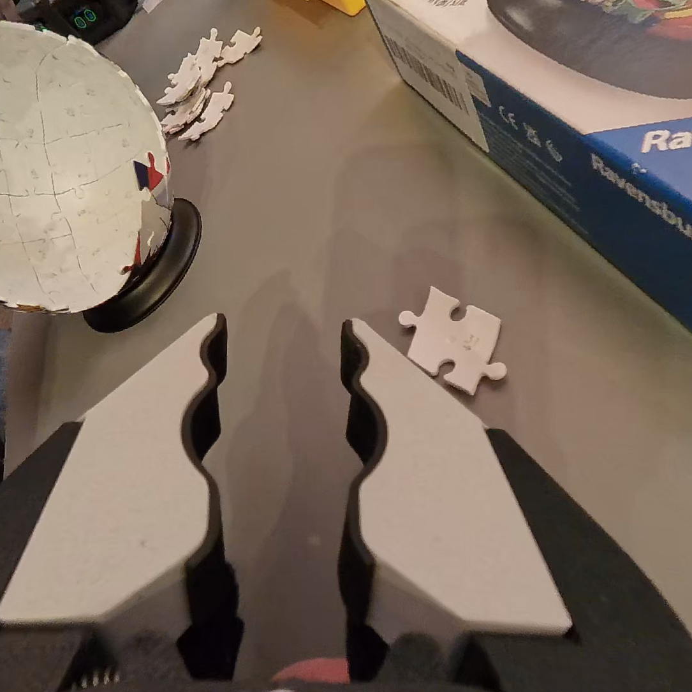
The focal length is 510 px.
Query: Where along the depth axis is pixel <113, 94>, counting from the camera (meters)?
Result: about 0.251 meters
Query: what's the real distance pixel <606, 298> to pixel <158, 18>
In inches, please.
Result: about 19.9 inches
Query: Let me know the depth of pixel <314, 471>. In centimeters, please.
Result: about 17.3 centimeters
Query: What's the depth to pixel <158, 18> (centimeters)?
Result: about 48.2 centimeters
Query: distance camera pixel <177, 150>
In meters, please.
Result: about 0.332 meters
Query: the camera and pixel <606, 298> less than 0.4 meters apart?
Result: yes
